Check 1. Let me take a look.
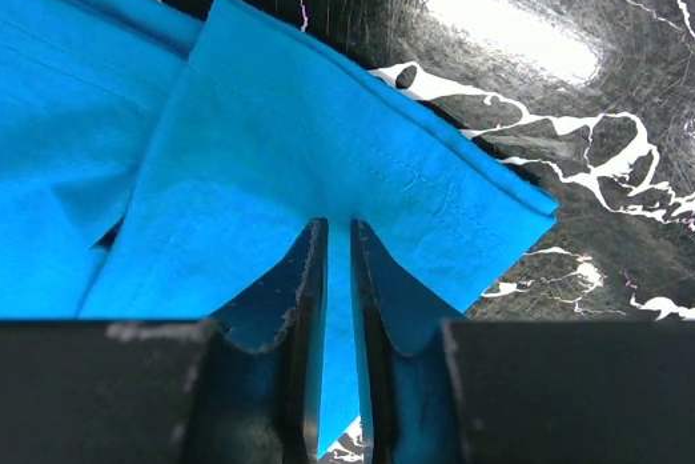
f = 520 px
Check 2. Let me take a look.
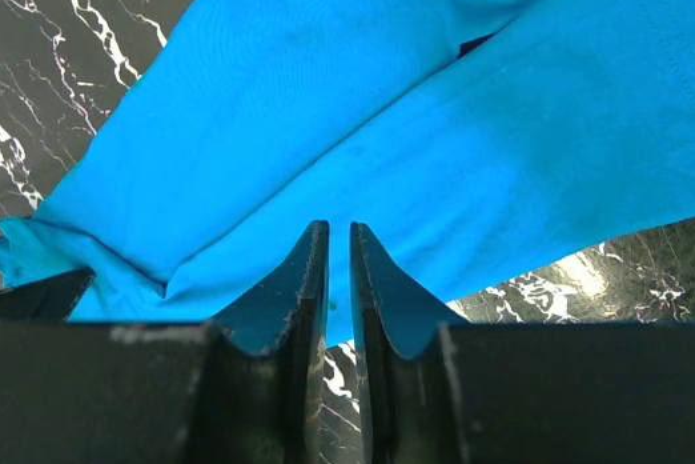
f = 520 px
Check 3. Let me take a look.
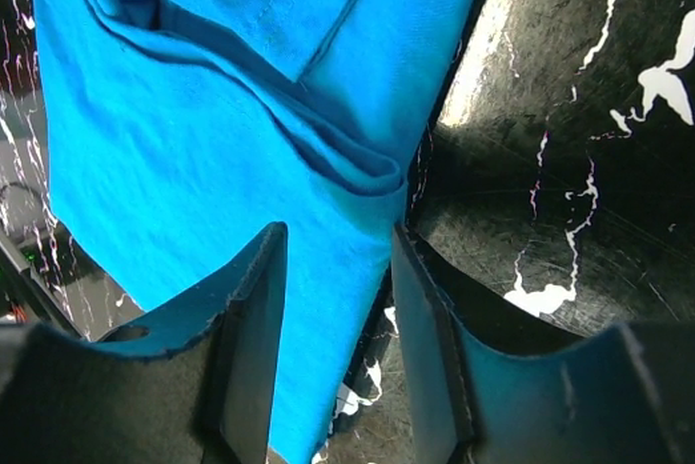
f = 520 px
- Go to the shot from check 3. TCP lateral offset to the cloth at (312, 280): Left by 1 centimetre
